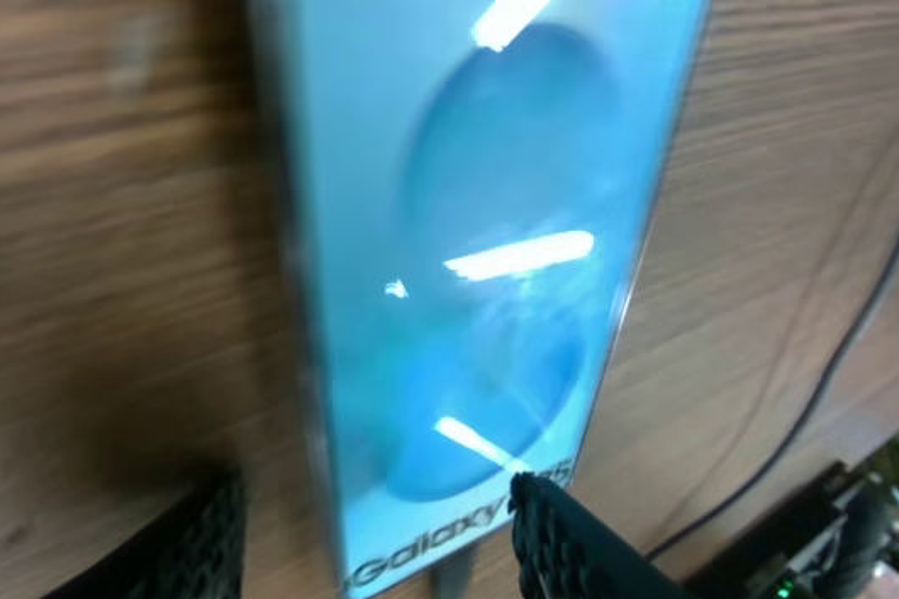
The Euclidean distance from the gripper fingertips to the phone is 6.5 centimetres.
